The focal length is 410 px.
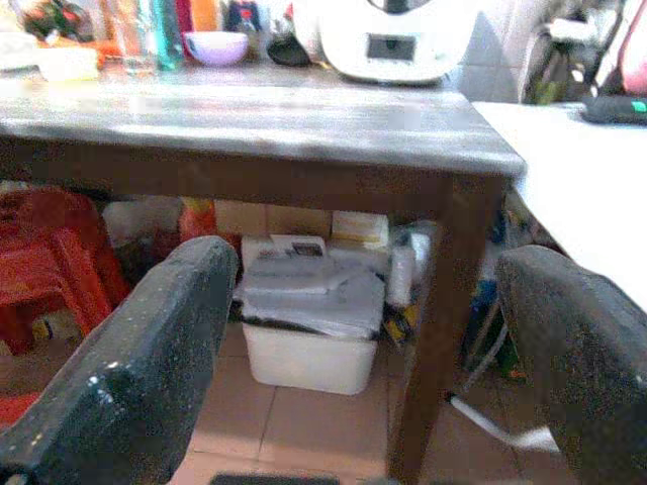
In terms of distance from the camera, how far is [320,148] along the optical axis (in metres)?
0.449

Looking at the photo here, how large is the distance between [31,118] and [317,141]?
0.346 meters

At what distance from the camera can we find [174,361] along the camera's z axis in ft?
0.220

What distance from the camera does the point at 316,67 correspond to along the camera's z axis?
0.942 m

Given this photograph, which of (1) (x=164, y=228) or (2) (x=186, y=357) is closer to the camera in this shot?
(2) (x=186, y=357)

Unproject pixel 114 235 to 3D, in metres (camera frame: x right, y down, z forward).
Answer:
(-0.575, 0.001, 1.129)

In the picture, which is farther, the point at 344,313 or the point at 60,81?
the point at 344,313

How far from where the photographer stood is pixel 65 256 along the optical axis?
772mm

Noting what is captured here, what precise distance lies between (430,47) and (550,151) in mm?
386

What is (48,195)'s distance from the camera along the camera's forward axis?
894mm

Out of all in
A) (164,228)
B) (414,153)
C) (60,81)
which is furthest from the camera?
(164,228)

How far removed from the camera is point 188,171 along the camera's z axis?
0.511m

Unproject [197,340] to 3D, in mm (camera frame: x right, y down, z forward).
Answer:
(-23, 19, 75)

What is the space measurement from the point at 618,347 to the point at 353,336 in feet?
2.730

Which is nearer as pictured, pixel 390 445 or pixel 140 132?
pixel 140 132

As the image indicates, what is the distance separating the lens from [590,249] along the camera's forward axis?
31.8 cm

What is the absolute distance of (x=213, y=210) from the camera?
45.27 inches

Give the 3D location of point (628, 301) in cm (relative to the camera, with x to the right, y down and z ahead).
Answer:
(5.3, 1.1, 7.1)

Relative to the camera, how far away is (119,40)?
29.36 inches

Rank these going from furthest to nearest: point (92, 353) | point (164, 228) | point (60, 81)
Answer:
point (164, 228) > point (60, 81) > point (92, 353)

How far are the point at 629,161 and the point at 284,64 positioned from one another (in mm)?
729

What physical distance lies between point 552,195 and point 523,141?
5.28 inches

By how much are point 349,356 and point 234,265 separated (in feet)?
2.791
